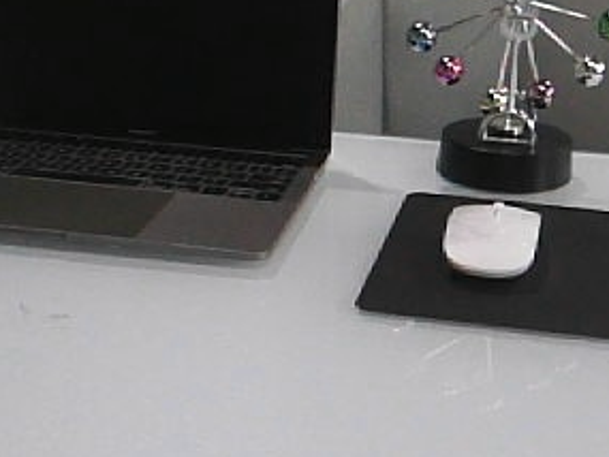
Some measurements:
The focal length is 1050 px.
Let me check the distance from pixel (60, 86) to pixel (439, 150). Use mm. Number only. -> 301
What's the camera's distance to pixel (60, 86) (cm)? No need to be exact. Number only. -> 86
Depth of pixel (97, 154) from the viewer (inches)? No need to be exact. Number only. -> 32
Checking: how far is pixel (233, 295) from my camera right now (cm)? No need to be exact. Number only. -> 61
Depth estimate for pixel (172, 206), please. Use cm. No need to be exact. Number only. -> 71
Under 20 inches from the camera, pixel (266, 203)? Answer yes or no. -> No.
